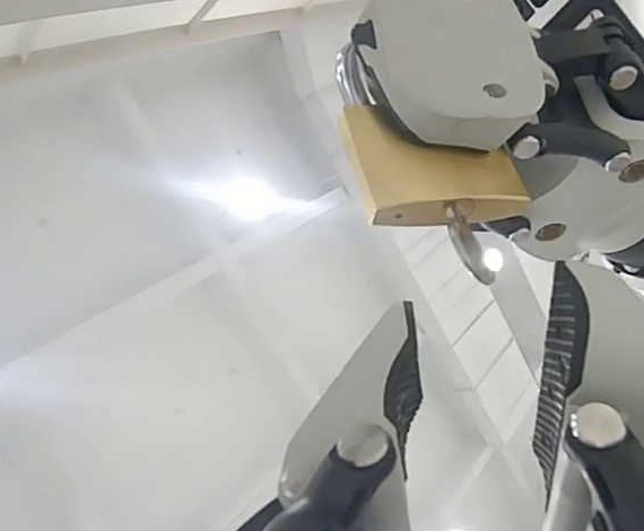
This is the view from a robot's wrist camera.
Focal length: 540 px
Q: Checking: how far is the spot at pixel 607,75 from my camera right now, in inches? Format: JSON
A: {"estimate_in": 5.5}
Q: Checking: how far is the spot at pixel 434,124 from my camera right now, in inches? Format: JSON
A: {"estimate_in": 5.0}
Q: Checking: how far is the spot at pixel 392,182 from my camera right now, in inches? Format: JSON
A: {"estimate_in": 5.1}
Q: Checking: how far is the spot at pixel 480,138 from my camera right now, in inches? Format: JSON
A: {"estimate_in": 5.2}
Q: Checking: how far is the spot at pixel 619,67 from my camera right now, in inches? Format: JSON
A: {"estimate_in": 5.5}
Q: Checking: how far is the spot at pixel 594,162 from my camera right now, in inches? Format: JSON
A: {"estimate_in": 5.9}
